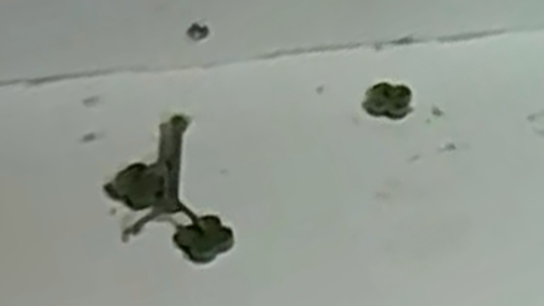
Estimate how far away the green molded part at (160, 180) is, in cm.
32.0
